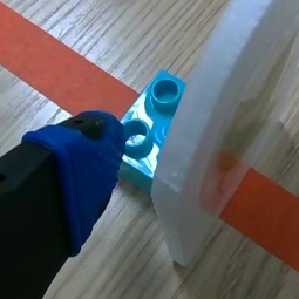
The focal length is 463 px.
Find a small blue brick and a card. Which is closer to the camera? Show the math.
Small blue brick: at (155, 129), depth ≈ 13.5 cm
Card: at (236, 104), depth ≈ 8.6 cm
Comparison: 8.6 < 13.5
Closer: card
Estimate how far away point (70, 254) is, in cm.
10.9
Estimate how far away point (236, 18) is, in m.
0.076
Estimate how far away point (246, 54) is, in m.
0.078
